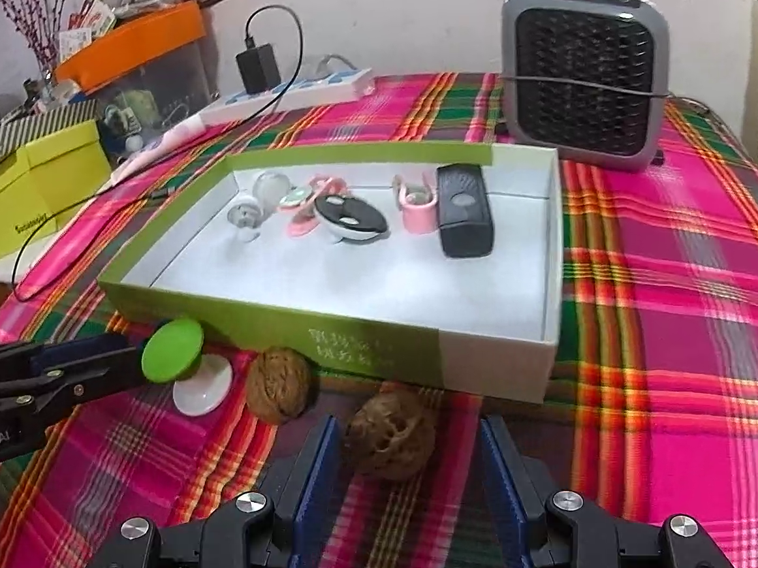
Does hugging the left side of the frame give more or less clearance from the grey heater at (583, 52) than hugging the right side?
more

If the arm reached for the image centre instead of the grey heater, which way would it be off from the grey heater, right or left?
left

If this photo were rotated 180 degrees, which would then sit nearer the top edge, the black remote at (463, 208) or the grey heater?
the black remote

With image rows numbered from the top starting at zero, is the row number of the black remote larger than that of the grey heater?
yes

